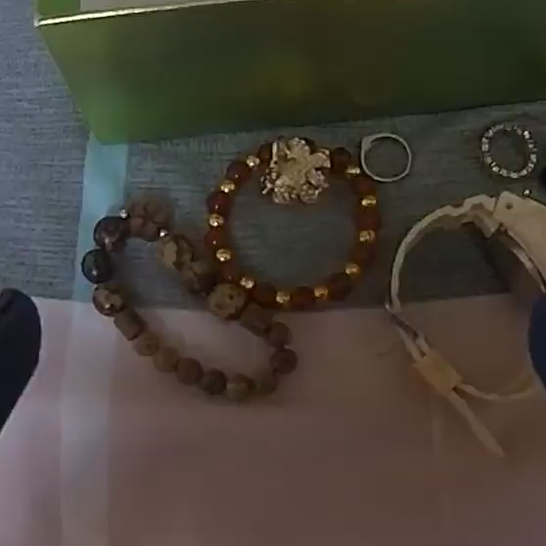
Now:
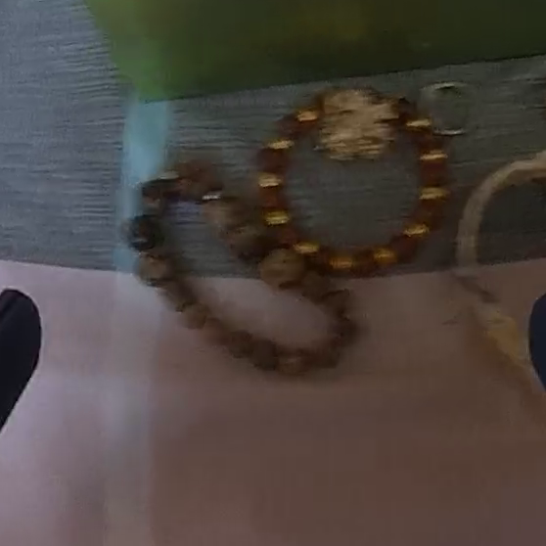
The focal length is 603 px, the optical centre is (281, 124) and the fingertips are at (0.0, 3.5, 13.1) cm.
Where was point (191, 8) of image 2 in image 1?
[151, 63]
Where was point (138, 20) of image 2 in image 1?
[102, 72]
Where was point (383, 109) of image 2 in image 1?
[323, 157]
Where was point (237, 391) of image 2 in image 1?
[185, 415]
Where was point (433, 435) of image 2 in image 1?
[366, 456]
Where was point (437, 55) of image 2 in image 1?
[378, 108]
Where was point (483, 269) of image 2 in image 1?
[414, 306]
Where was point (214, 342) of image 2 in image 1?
[164, 369]
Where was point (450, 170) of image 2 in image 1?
[383, 215]
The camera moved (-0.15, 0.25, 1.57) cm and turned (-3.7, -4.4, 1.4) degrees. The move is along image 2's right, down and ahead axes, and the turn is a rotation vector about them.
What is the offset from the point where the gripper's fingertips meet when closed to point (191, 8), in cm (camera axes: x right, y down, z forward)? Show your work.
In image 1: (151, 63)
Lens distortion: small
Without the rotation = (151, 63) rotated by (3.7, 4.4, -1.4) degrees = (196, 27)
Disparity in y = 27 - 8 = 19 px
Pixels from centre = 27 - 124 = -97 px
Depth = (focal length · move down - pixels from centre · move ahead) / disparity = (603 · 0.25 - (-97) · 1.57) / 19 = (150.75 - (-152.29)) / 19 = 303.04 / 19 = 15.9 cm
Right of the camera = (x - centre x) · depth / focal length = (191 - 281) · 15.9 / 603 = -2.4 cm
Down from the camera = (y - centre y) · depth / focal length = (8 - 124) · 15.9 / 603 = -3.1 cm
Offset = (right, down, depth) - fingertips = (-2.4, -3.1, 15.9) - (0.0, 3.5, 13.1) = (-2.4, -6.6, 2.8) cm
Between the fingers? no
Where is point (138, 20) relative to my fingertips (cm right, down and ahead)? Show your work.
In image 1: (102, 72)
Lens distortion: too large to triangulate
Estimated depth ≈ 15.4 cm
Right of the camera ≈ -3.8 cm
Down from the camera ≈ -2.7 cm
Offset = (right, down, depth) - fingertips = (-3.8, -2.7, 15.4) - (0.0, 3.5, 13.1) = (-3.8, -6.2, 2.3) cm
Between the fingers? no
